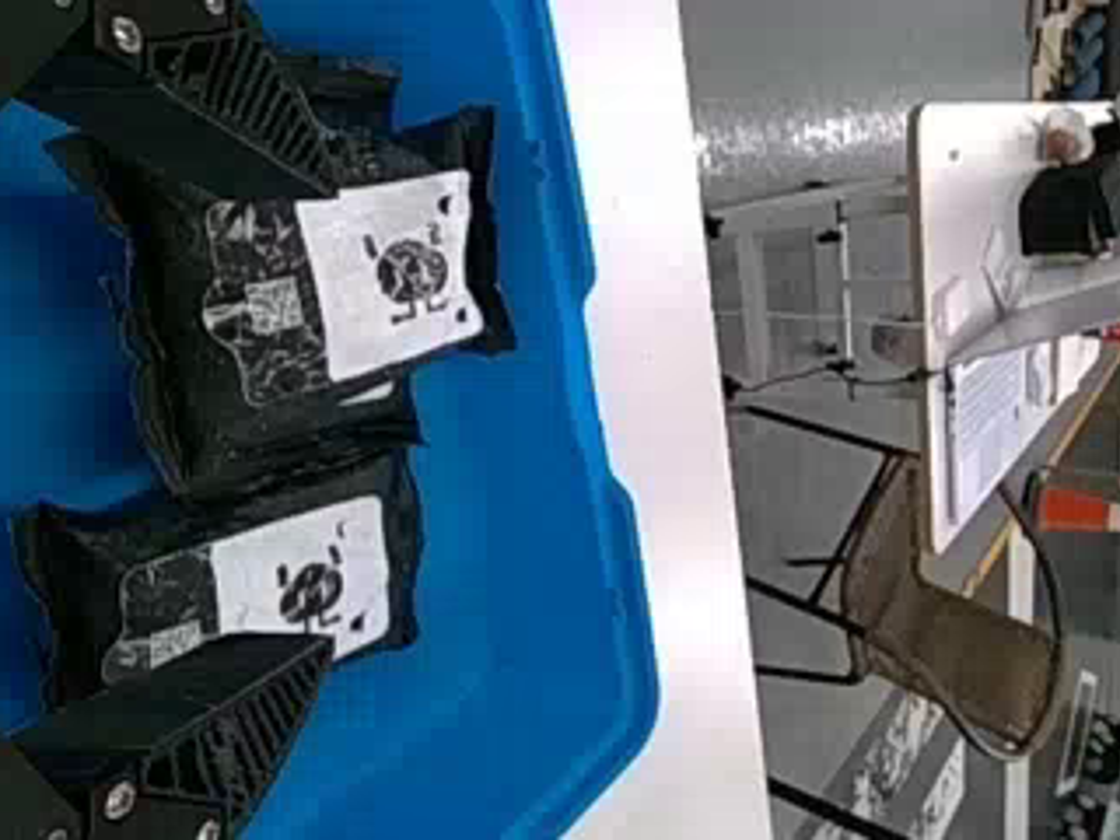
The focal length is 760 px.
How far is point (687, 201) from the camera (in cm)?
45.1
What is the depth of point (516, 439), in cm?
31.7
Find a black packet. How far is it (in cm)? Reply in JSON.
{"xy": [162, 575], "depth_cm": 21.3}
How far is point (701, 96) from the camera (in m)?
1.732
